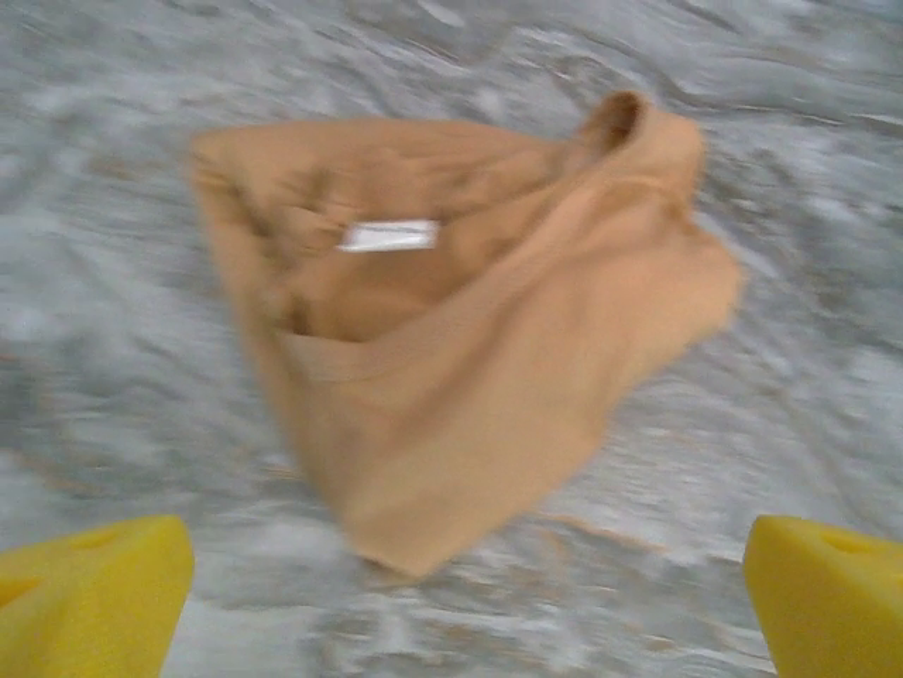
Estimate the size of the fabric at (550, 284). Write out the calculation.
Real size ≈ 18.2 cm
Opposite edges: (257, 371), (712, 237)
Apparent size = √((712 - 257)² + (371 - 237)²) = 474 px
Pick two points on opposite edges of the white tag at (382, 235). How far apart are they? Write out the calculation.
Real size ≈ 3.0 cm
Opposite edges: (345, 237), (436, 233)
Apparent size = √((436 - 345)² + (237 - 233)²) = 91 px
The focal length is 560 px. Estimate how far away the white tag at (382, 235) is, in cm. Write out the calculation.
Distance from the camera = focal length × real size / apparent size = 560 × 3.0 / 91 = 18.5 cm
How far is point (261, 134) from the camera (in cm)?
19.4
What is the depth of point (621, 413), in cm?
24.7
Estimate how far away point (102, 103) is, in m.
0.246
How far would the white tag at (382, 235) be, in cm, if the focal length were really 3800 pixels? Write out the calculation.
Distance from the camera = focal length × real size / apparent size = 3800 × 3.0 / 91 = 125.3 cm
